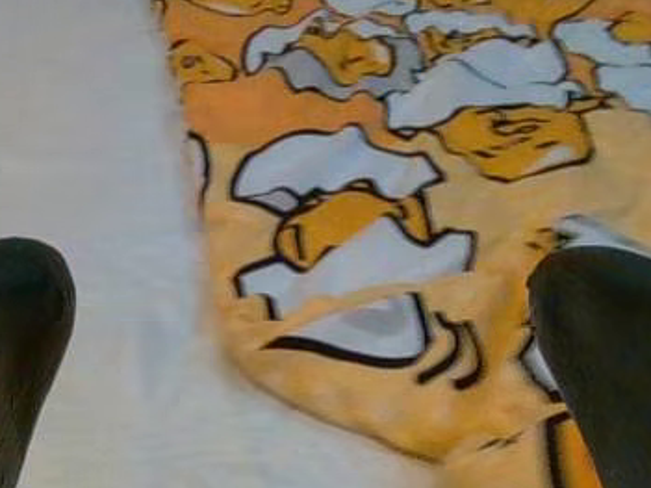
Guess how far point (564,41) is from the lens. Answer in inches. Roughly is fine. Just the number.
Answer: 29
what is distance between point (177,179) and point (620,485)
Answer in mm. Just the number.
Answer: 430
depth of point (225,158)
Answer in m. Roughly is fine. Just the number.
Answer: 0.50
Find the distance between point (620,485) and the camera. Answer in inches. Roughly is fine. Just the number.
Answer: 4
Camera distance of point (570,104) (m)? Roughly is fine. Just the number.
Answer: 0.62
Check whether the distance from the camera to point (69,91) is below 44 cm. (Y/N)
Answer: N
